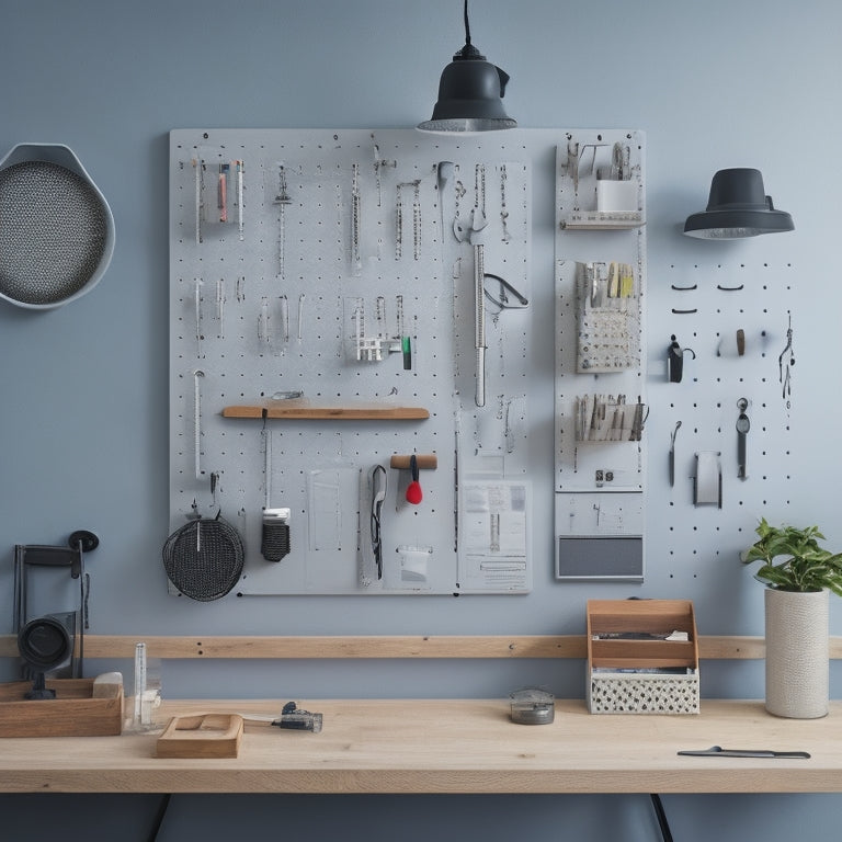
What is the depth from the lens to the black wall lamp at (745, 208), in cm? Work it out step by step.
Opposite edges: (683, 227), (792, 218)
Real span parallel to the image plane ≈ 26.3 cm
Span in pixels = √((792 - 683)² + (227 - 218)²) = 109 px
Focal length ≈ 920 px
Distance = focal length · real span / span in pixels = 920 · 26.3 / 109 = 222.0 cm
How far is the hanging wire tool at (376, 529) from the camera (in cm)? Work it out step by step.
Opposite edges: (381, 465), (377, 580)
Real span parallel to the image plane ≈ 29.2 cm
Span in pixels = √((381 - 377)² + (580 - 465)²) = 115 px
Distance = focal length · real span / span in pixels = 920 · 29.2 / 115 = 233.6 cm
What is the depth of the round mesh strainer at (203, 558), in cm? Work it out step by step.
Opposite edges: (200, 516), (200, 602)
Real span parallel to the image plane ≈ 21.5 cm
Span in pixels = 602 - 516 = 86 px
Distance = focal length · real span / span in pixels = 920 · 21.5 / 86 = 230.0 cm
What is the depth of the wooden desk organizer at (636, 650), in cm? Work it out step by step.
Opposite edges: (642, 599), (642, 715)
Real span parallel to the image plane ≈ 28.4 cm
Span in pixels = 715 - 599 = 116 px
Distance = focal length · real span / span in pixels = 920 · 28.4 / 116 = 225.2 cm
